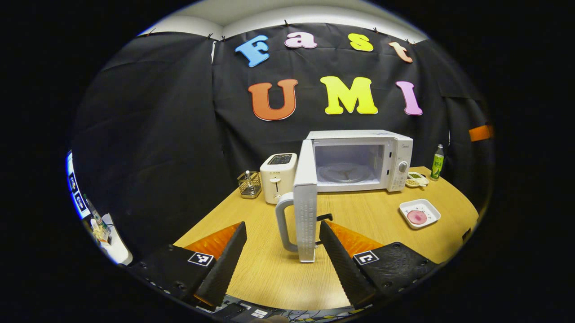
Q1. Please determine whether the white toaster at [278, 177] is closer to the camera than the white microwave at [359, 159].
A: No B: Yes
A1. B: Yes

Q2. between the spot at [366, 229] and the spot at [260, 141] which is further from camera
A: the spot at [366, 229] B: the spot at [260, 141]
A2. B: the spot at [260, 141]

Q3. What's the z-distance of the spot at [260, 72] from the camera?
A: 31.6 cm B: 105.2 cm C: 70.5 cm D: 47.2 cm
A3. C: 70.5 cm

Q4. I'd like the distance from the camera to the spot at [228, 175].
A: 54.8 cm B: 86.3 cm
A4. B: 86.3 cm

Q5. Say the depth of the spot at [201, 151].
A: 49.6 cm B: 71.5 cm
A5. B: 71.5 cm

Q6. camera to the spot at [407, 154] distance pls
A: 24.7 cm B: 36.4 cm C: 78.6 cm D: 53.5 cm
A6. B: 36.4 cm

